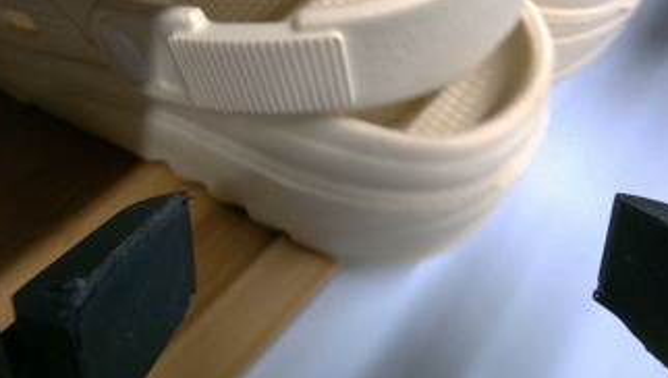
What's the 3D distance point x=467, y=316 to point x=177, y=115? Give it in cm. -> 10.7 cm
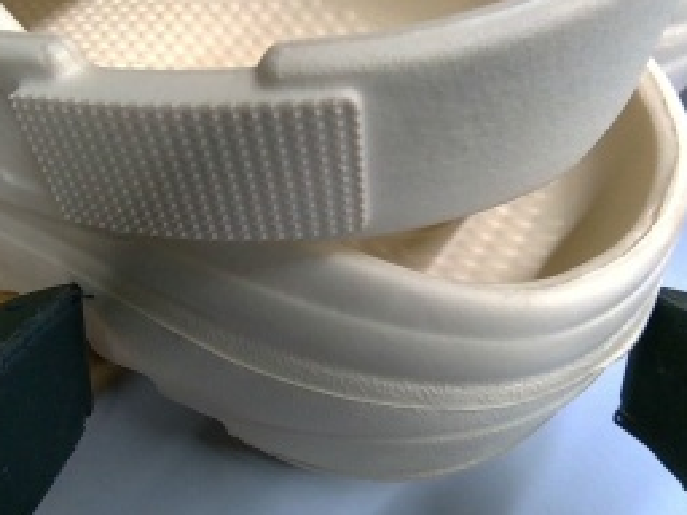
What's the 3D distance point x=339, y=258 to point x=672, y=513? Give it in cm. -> 10.3 cm
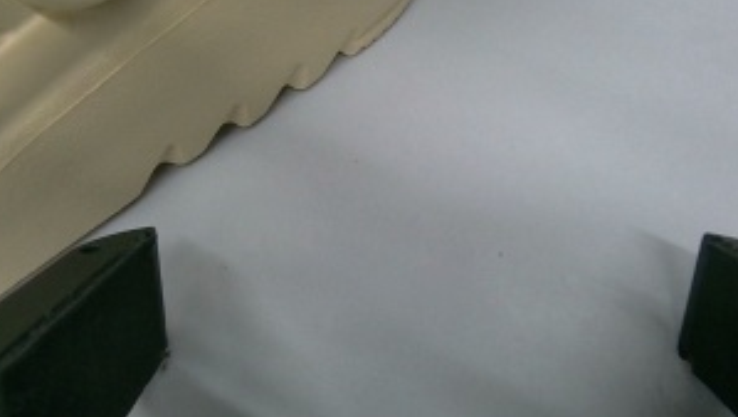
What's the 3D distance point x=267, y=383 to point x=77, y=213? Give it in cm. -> 4.9 cm
